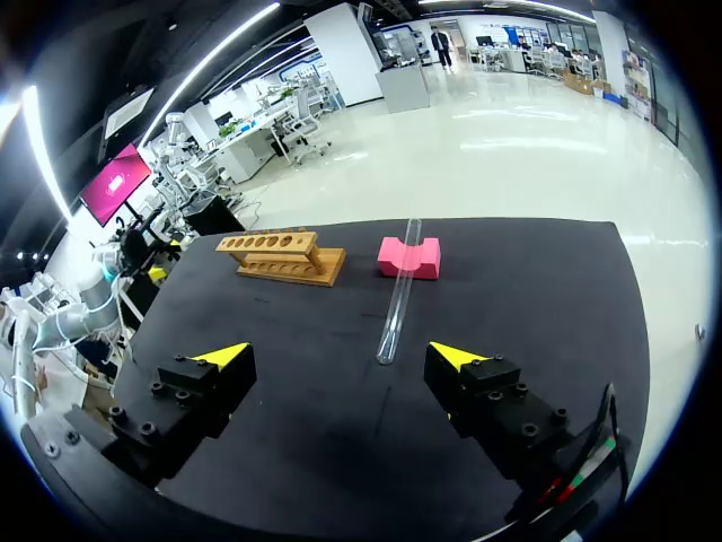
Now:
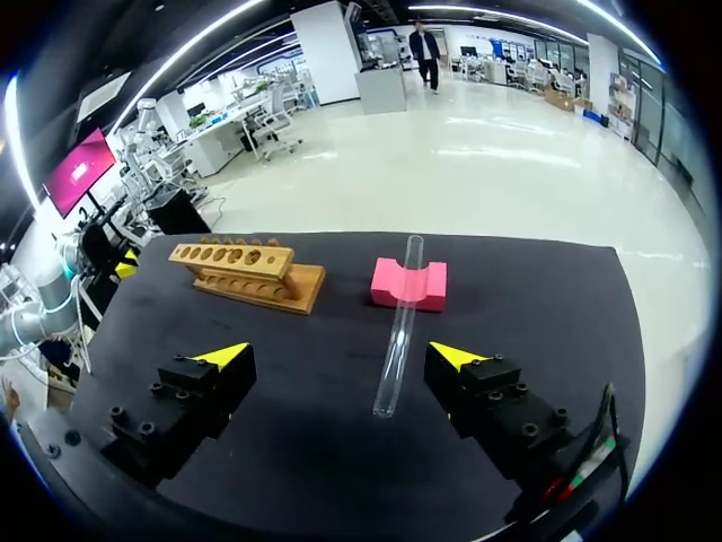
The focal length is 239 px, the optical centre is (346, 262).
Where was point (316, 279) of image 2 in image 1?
[337, 258]
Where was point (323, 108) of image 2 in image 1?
[349, 110]
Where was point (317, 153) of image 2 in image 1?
[347, 153]
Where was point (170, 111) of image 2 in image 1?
[198, 122]
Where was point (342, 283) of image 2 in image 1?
[359, 261]
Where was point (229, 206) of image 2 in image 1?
[265, 209]
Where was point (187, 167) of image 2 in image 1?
[221, 175]
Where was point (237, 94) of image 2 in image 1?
[262, 101]
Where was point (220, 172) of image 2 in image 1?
[254, 177]
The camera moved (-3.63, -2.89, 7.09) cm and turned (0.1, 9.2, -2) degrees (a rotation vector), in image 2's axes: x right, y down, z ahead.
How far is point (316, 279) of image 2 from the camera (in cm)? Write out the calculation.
Match in image 1: (337, 258)
Lens distortion: small
Without the rotation = (337, 258) rotated by (-0.1, -9.2, 2) degrees = (298, 257)
Disparity in y = 257 - 279 = -22 px
Pixels from centre = 257 - 262 = -5 px
Depth = (focal length * move down - pixels from centre * move ahead) / disparity = (239 * (-2.89) - (-5) * 7.09) / (-22) = (-690.71 - (-35.45)) / (-22) = -655.26 / (-22) = 29.8 cm
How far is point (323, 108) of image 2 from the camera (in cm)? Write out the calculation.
Match in image 1: (349, 110)
Lens distortion: too large to triangulate
Depth by eye: about 418.4 cm
